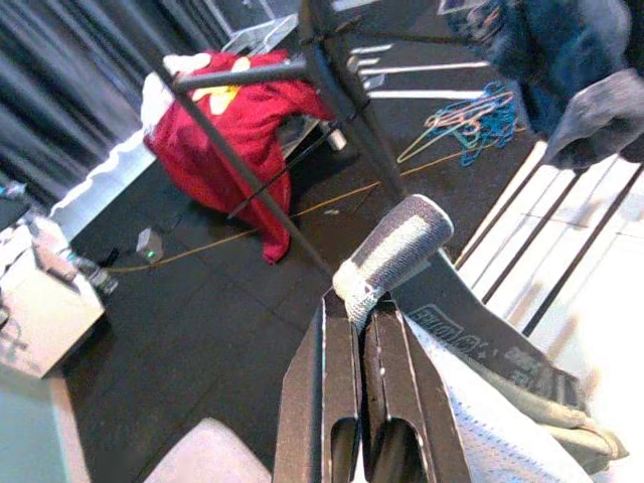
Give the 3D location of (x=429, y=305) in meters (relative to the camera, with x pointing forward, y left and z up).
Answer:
(0.122, -0.032, -0.020)

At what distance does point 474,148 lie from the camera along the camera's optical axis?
1358mm

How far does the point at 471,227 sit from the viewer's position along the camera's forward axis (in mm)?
1163

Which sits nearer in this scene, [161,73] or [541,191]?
[161,73]

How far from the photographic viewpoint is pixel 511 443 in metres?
0.10

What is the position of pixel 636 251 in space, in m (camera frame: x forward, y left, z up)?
(0.937, -0.731, -0.024)

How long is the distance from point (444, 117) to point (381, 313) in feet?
5.24

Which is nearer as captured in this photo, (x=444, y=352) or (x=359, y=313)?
(x=359, y=313)

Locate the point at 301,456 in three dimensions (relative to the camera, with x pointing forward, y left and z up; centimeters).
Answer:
(6.3, 0.4, -3.4)

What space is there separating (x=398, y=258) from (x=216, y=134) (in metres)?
0.64

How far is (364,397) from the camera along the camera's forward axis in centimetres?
7.6

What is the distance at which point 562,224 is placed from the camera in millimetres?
1057

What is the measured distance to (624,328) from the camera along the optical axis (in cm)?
85.1

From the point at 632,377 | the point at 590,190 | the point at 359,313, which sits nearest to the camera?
the point at 359,313

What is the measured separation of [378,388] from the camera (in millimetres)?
72

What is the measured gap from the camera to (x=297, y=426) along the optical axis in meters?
0.07

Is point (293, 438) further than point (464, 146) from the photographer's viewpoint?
No

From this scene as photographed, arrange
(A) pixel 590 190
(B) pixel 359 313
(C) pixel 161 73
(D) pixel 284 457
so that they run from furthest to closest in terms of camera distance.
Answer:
(A) pixel 590 190 > (C) pixel 161 73 > (B) pixel 359 313 > (D) pixel 284 457

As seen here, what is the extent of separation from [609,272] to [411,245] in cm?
106.5

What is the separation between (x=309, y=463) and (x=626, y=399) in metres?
0.96

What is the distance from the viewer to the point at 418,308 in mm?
121
